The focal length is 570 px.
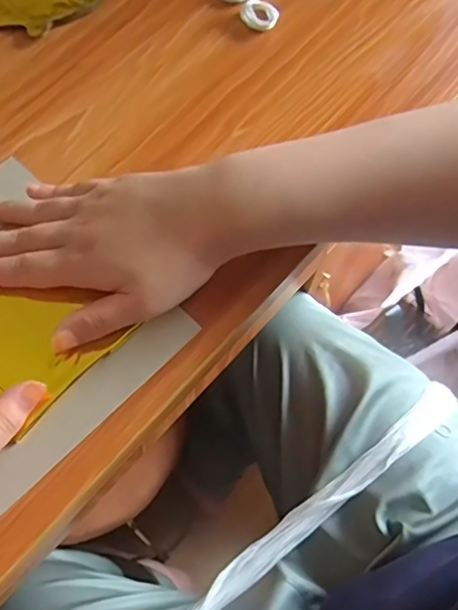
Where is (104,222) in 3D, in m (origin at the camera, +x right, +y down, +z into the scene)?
(-0.073, -0.048, 0.333)

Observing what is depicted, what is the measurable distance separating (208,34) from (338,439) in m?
0.369

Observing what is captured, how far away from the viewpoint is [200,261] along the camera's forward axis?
0.323 metres

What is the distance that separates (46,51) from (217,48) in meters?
0.133

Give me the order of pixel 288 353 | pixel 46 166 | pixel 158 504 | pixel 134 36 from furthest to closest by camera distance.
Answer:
pixel 158 504, pixel 288 353, pixel 134 36, pixel 46 166

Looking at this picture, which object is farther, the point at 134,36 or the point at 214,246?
the point at 134,36

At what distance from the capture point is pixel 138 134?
0.416 m

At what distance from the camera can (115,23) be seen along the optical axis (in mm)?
457

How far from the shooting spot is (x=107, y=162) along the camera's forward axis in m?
0.410

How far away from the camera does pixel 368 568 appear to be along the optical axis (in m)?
0.482

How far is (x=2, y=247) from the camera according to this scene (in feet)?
1.137

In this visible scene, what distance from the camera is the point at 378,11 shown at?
0.479 metres

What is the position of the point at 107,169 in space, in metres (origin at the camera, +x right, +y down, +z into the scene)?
(-0.087, -0.097, 0.409)

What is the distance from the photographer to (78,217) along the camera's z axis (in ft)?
1.118

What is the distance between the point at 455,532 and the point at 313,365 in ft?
0.624

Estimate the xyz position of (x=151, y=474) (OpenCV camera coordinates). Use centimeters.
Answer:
(-8.4, 18.4, 60.5)

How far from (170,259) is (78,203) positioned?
0.250ft

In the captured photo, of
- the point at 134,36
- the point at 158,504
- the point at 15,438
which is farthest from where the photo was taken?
the point at 158,504

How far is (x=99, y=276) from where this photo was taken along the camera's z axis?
327mm

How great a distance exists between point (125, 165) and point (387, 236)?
189 millimetres

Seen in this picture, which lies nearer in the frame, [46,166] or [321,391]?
[46,166]

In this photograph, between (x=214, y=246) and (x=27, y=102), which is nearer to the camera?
(x=214, y=246)

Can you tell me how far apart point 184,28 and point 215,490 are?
73.8 cm
